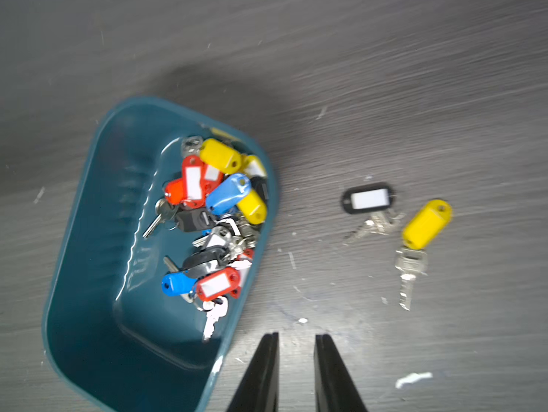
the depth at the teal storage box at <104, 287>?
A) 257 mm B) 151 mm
A
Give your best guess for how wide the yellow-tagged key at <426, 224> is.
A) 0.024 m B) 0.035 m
A
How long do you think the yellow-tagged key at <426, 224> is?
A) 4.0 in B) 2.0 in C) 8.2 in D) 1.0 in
B
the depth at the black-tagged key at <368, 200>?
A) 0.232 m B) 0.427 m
A
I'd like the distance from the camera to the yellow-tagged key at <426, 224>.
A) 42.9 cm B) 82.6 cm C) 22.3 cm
C
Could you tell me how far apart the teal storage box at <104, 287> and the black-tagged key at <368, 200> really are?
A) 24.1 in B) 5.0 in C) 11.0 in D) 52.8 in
C
